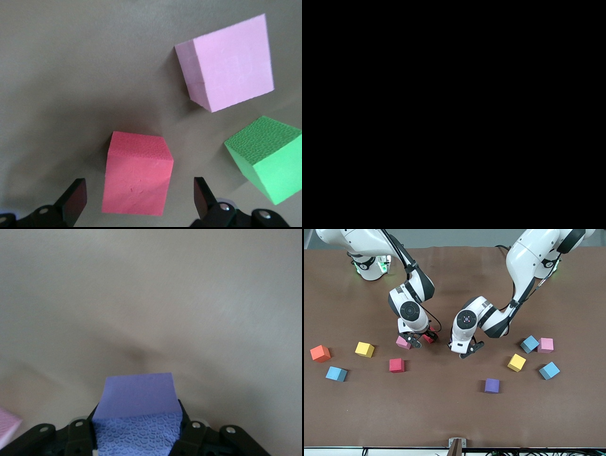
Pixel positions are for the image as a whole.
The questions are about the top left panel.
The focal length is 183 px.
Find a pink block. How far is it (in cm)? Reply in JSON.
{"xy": [226, 61], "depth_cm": 14.7}
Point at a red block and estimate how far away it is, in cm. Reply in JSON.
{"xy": [136, 172], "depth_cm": 16.0}
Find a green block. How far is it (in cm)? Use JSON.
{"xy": [268, 158], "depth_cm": 17.6}
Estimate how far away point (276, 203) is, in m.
0.191
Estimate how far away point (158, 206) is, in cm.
17.1
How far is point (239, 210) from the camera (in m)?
0.106
